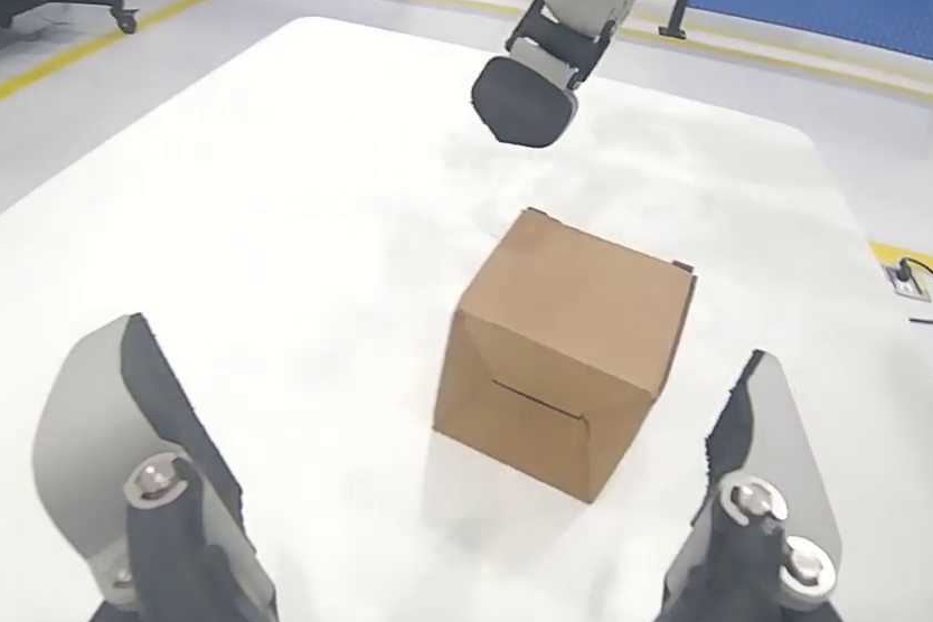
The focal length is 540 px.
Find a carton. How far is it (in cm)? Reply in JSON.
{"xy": [568, 350], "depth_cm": 19.3}
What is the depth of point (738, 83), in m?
2.37
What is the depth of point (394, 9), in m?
2.59
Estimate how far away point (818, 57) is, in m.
2.68
